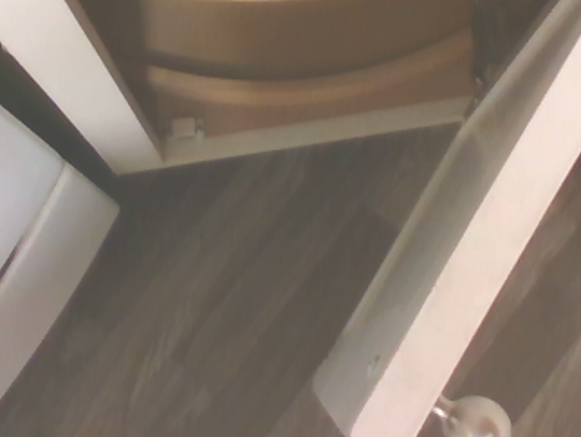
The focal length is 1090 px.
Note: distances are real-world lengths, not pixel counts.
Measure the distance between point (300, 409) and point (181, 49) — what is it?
1.249ft

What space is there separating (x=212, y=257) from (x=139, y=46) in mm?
239

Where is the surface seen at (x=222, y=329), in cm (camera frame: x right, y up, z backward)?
(-6.9, -11.4, -112.5)

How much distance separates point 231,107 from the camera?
1.046 metres

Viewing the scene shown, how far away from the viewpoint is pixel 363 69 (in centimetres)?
102.1

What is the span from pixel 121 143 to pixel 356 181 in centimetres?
29.3

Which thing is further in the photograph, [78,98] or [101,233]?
[101,233]

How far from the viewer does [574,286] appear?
1.130 meters

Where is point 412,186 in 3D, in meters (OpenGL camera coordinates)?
(0.126, 0.033, -1.142)

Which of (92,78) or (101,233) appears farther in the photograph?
(101,233)

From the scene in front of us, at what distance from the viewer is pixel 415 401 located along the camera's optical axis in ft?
1.189

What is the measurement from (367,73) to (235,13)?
13.5 centimetres

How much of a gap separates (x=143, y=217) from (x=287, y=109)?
0.654 feet

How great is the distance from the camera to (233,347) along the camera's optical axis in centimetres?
112.4

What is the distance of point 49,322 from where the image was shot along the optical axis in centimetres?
102.8

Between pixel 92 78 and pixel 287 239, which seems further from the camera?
pixel 287 239

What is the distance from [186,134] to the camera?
3.461 feet

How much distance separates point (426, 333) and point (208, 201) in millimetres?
788

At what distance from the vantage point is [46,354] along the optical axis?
3.685 ft

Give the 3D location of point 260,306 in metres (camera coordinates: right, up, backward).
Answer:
(-0.031, -0.090, -1.128)

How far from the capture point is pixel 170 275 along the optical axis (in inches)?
44.49
